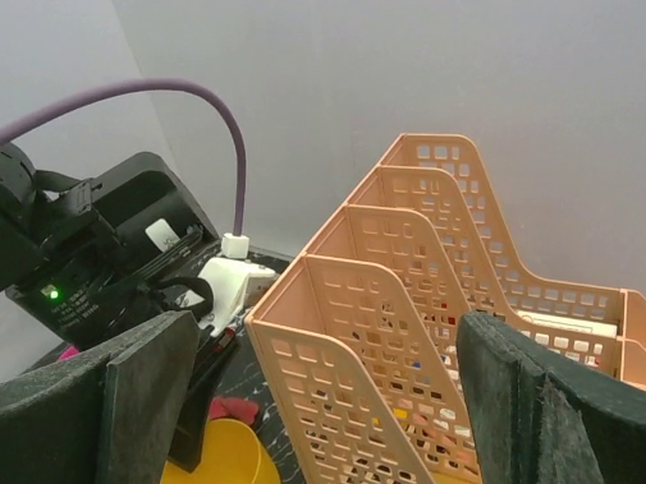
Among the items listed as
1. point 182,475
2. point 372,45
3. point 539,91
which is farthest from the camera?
point 372,45

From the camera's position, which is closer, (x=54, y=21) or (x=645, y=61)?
(x=645, y=61)

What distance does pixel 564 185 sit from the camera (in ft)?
1.895

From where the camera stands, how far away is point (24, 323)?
81.4 centimetres

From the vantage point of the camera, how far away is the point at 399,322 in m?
0.402

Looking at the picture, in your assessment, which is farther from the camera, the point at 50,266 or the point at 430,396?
the point at 430,396

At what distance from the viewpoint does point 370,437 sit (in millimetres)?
375

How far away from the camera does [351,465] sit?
41.1 centimetres

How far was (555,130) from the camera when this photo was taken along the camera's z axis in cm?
55.3

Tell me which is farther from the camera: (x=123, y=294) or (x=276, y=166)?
(x=276, y=166)

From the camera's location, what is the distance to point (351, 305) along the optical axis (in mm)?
416

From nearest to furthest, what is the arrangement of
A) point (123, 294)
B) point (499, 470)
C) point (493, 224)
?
point (499, 470) → point (123, 294) → point (493, 224)

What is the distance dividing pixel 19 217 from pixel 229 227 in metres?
0.746

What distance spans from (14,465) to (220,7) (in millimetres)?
760

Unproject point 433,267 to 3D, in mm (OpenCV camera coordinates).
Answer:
(101, 24, 458)

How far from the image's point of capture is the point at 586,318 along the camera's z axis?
1.925 feet

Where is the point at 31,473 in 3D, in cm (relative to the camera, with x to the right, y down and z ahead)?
(-4.2, 3.3, 7.3)

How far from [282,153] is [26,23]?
402 mm

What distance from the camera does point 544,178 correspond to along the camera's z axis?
0.587m

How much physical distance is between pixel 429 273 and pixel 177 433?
25.1 centimetres

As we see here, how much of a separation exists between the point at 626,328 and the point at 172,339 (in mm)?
533

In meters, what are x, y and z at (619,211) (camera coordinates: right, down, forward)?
(0.339, -0.035, 0.556)

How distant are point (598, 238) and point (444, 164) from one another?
0.689 feet
